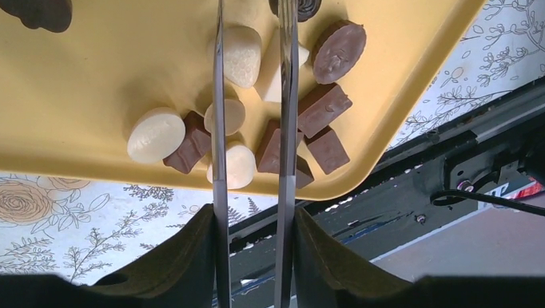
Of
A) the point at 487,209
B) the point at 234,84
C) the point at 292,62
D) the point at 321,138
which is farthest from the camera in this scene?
the point at 487,209

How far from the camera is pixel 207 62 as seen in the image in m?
0.192

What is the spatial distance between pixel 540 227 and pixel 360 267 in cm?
52.2

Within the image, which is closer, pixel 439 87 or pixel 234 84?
pixel 234 84

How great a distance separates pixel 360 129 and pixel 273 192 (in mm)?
79

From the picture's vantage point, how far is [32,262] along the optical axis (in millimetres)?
250

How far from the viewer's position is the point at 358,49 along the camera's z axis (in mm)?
194

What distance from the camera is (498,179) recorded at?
1.100ft

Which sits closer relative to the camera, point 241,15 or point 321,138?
point 241,15

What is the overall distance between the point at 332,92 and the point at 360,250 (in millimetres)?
218

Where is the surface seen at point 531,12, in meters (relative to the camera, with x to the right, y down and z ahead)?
(0.175, -0.096, 0.240)

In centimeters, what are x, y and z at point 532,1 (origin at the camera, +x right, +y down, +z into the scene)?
(17.2, -10.1, 23.4)

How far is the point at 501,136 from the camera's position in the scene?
0.312 meters

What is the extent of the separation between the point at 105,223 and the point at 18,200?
0.188 feet

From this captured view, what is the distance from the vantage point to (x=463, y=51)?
244 millimetres

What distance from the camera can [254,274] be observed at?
34.6 centimetres

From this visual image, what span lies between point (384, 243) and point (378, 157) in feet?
0.495

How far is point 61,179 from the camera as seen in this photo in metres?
0.214

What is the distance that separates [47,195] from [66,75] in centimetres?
9.0

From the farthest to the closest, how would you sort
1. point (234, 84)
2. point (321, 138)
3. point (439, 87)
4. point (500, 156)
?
point (500, 156), point (439, 87), point (321, 138), point (234, 84)

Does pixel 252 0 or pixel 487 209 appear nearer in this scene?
pixel 252 0

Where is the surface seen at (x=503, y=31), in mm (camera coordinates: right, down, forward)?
(159, -84, 243)

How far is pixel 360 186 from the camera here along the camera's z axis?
0.307 m
